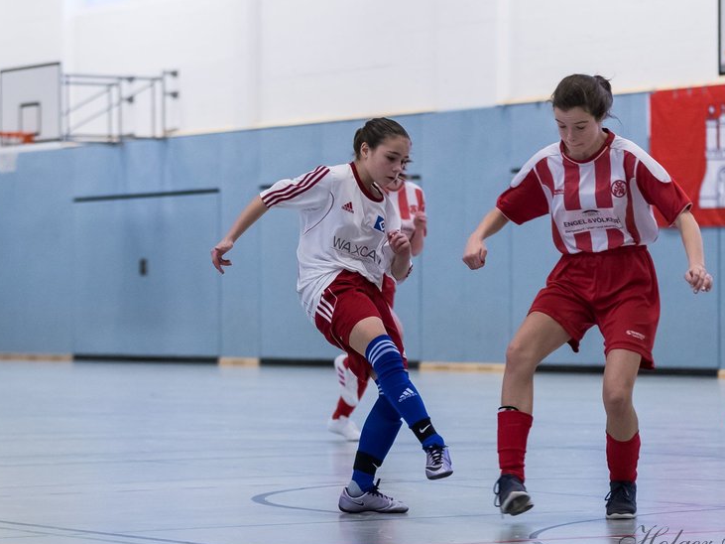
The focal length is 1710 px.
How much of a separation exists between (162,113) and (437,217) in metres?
6.21

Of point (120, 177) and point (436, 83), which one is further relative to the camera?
point (120, 177)

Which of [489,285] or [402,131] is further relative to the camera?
[489,285]

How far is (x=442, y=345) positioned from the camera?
24.4m

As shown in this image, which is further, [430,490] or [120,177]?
[120,177]

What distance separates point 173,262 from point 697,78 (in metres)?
10.4

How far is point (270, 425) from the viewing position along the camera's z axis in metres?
12.2

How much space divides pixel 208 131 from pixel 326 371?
5.46 m

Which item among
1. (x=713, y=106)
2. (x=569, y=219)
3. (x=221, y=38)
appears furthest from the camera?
(x=221, y=38)

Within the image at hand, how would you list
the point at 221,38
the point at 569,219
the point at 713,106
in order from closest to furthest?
the point at 569,219
the point at 713,106
the point at 221,38

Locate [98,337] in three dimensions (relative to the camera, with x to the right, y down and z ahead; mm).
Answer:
(-4625, 1140, 29945)

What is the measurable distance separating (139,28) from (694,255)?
76.0 feet

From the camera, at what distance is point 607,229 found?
21.5 feet

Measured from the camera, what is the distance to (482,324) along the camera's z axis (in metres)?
23.9

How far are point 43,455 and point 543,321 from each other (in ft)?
13.0

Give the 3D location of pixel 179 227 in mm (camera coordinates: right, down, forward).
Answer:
(-3040, -730, 28345)

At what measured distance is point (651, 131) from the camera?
21838 millimetres

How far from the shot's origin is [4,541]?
573cm

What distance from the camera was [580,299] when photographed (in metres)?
6.60

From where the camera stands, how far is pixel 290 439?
425 inches

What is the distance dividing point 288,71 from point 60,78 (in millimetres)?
4039

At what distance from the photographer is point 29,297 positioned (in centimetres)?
3146

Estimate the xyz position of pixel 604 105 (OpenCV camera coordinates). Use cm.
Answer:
(91, -62, 642)
